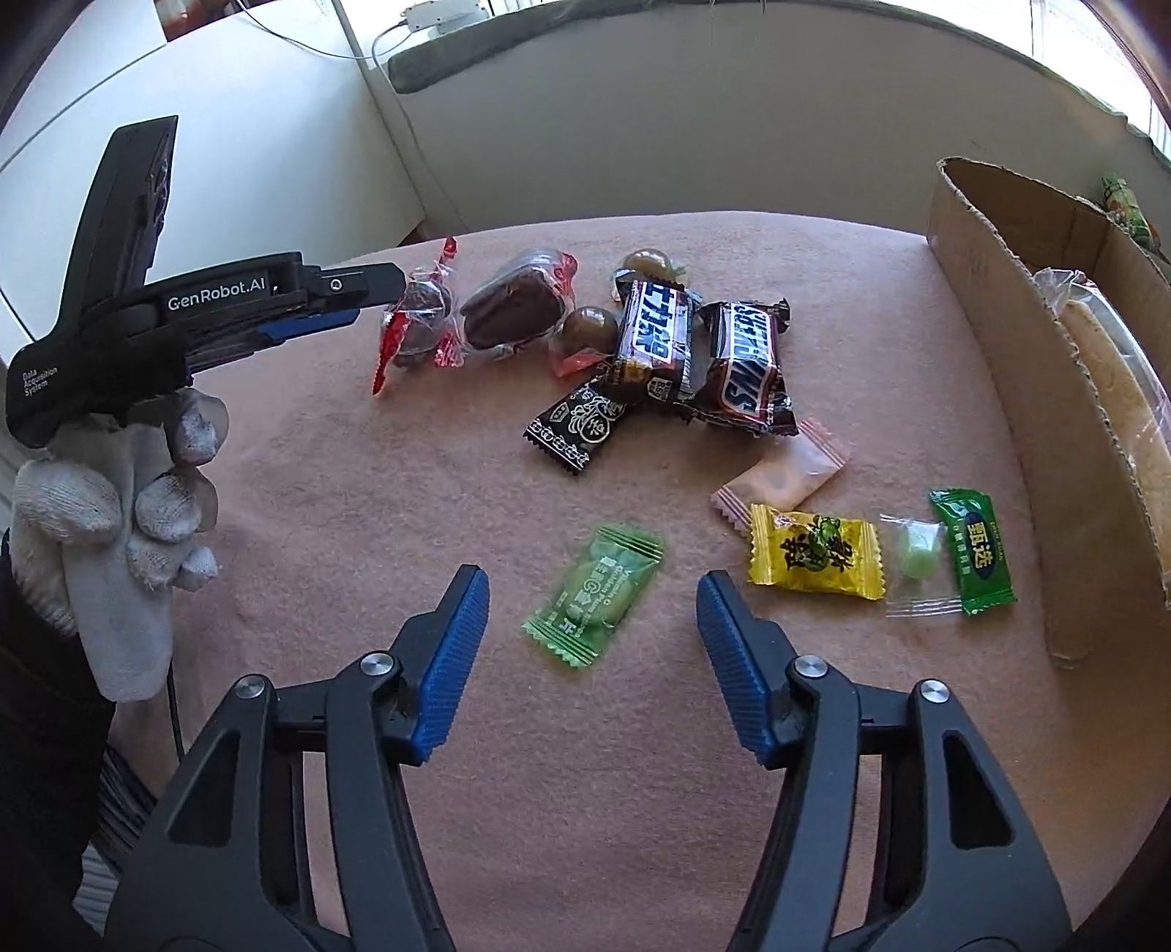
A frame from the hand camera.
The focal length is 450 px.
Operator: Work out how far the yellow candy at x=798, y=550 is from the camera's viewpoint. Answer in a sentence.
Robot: The yellow candy at x=798, y=550 sits 119 mm from the camera.
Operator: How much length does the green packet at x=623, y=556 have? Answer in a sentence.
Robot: The actual length of the green packet at x=623, y=556 is close to 48 mm.
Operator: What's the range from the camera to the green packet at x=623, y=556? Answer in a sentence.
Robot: The distance from the camera to the green packet at x=623, y=556 is 139 mm.
